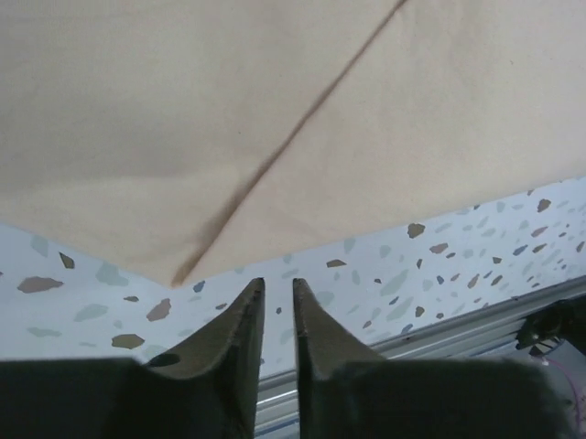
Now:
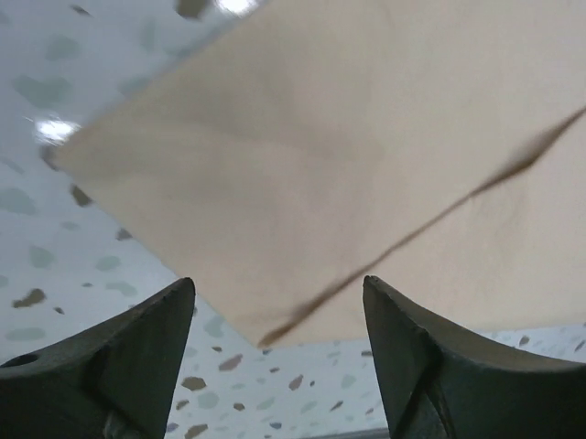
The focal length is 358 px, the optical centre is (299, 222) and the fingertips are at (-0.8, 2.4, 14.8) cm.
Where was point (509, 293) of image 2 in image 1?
[495, 141]
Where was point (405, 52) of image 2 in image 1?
out of view
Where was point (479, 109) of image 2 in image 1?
out of view
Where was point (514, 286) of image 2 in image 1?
[499, 131]
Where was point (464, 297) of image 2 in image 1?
[432, 163]
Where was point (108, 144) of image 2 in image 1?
out of view
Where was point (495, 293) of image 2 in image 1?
[474, 146]
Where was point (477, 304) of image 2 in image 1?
[452, 168]
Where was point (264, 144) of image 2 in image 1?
out of view
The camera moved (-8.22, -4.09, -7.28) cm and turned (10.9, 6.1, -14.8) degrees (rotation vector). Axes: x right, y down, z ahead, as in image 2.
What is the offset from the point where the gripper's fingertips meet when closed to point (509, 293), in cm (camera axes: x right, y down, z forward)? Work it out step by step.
Match in image 1: (495, 141)
Lens distortion: small
Without the rotation = (495, 141) rotated by (-10.9, -6.1, 14.8) degrees = (451, 256)
Parallax in x = 451 - 509 = -58 px
Pixels from centre = 451 - 299 = 152 px
Depth = (focal length × move right - pixels from centre × move ahead) / parallax = (358 × (-8.22) - 152 × (-7.28)) / (-58) = (-2942.76 - (-1106.56)) / (-58) = -1836.2 / (-58) = 31.7 cm
Right of the camera ≈ 18.9 cm
Down from the camera ≈ 6.3 cm
Offset = (right, down, depth) - fingertips = (18.9, 6.3, 31.7) - (-0.8, 2.4, 14.8) = (19.7, 3.9, 16.9) cm
If I closed now, would that point be between the fingertips? no
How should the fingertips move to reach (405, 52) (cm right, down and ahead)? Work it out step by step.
Match in image 1: out of view, so can't triangulate
Depth ≈ 20.6 cm
Right of the camera ≈ 6.2 cm
Down from the camera ≈ -9.9 cm
Offset = (right, down, depth) - fingertips = (6.2, -9.9, 20.6) - (-0.8, 2.4, 14.8) = (7.0, -12.3, 5.8) cm
If I closed now, would that point be between the fingertips? no
